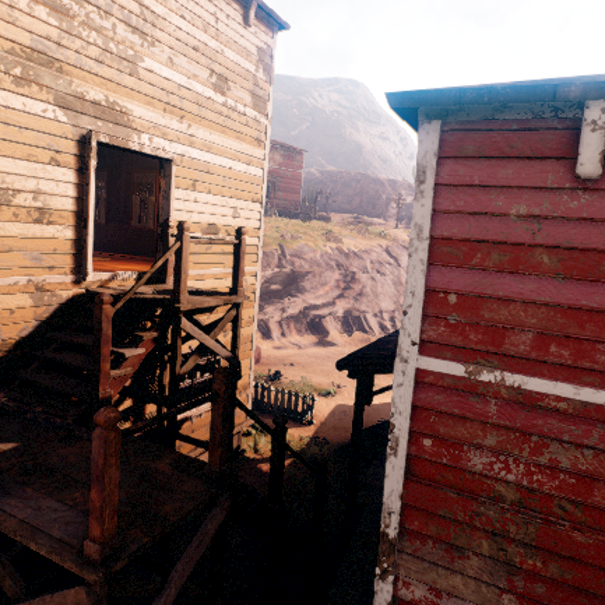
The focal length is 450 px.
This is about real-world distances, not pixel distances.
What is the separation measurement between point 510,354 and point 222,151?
8226 mm

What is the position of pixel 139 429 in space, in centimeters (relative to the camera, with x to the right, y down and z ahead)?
(-131, 102, 388)

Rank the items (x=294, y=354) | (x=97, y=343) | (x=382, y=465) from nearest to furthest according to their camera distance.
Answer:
(x=97, y=343)
(x=382, y=465)
(x=294, y=354)

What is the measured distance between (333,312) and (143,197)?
52.2 ft

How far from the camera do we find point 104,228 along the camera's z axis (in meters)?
14.2

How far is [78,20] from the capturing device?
676 cm

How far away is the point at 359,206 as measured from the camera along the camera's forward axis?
194ft

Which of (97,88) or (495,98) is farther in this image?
(97,88)

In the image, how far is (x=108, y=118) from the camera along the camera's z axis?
743 cm

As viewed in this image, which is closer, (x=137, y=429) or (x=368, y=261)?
(x=137, y=429)

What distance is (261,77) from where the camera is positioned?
10608 mm

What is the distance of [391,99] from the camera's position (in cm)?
335

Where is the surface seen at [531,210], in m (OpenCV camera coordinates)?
(1.72, -0.69, 3.15)

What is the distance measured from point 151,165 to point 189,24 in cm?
523

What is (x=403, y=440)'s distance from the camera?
3.81 m

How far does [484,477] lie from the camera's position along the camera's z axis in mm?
3543

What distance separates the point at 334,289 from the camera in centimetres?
2810

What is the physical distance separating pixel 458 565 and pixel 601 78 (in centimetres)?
392

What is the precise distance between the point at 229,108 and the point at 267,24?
2579 mm

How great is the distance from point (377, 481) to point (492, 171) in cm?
782

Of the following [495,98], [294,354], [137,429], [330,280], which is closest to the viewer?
[495,98]

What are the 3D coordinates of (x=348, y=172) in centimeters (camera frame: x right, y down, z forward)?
(678, -1865, 6231)

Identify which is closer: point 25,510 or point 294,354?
point 25,510
